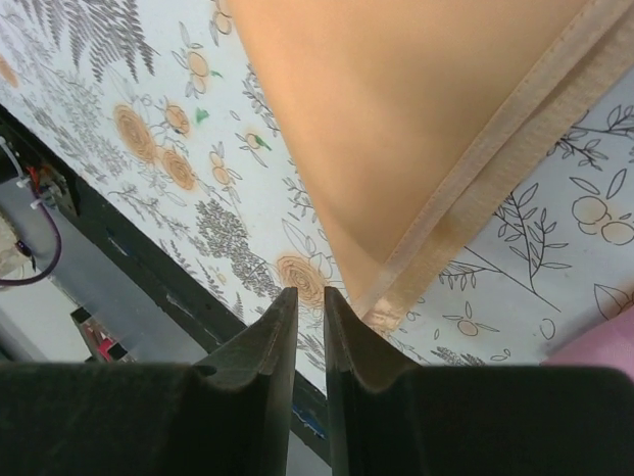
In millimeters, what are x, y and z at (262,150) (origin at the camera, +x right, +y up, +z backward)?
(-26, 42, -195)

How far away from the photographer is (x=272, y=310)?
11.5cm

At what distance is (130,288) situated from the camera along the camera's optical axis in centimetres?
48.9

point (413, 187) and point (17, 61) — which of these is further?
point (17, 61)

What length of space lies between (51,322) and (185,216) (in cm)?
226.3

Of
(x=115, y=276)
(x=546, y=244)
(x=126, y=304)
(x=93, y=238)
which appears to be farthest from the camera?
(x=126, y=304)

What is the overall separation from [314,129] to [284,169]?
0.133 feet

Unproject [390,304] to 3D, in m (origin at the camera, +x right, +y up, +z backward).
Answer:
(0.035, -0.032, -0.191)

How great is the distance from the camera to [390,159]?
0.15 m

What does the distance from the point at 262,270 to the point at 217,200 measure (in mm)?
53

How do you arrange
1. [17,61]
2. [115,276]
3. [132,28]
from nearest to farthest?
[132,28] → [17,61] → [115,276]

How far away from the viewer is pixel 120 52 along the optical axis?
0.22m

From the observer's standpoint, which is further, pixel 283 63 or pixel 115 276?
pixel 115 276

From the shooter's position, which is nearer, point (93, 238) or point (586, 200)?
point (586, 200)

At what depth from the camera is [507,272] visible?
14.9 cm

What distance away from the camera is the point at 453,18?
0.11 m

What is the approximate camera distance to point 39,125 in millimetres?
359

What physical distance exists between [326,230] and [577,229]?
0.326ft

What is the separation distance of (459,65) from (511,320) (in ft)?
0.33

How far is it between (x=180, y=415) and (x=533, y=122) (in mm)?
120

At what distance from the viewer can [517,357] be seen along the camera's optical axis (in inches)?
6.69

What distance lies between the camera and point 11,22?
279 millimetres

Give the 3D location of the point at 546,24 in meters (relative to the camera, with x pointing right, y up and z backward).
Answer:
(0.058, 0.054, -0.101)
